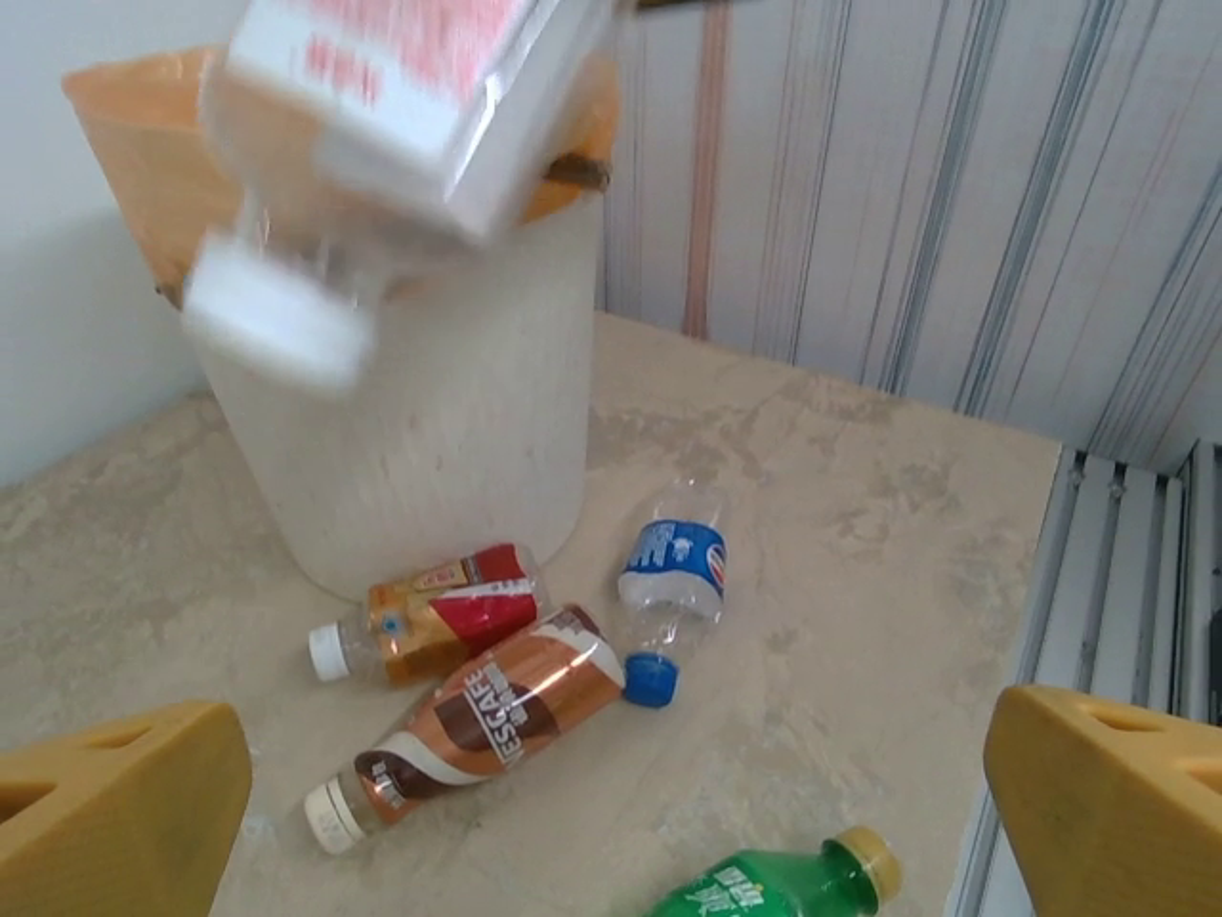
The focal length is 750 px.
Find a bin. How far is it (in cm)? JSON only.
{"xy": [451, 453], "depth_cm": 40.5}
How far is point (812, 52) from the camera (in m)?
0.64
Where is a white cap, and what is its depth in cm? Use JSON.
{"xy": [252, 306], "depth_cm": 15.5}
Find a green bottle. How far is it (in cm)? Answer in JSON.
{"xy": [850, 879], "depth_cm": 30.9}
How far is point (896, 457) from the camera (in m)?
0.61
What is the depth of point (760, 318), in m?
0.79
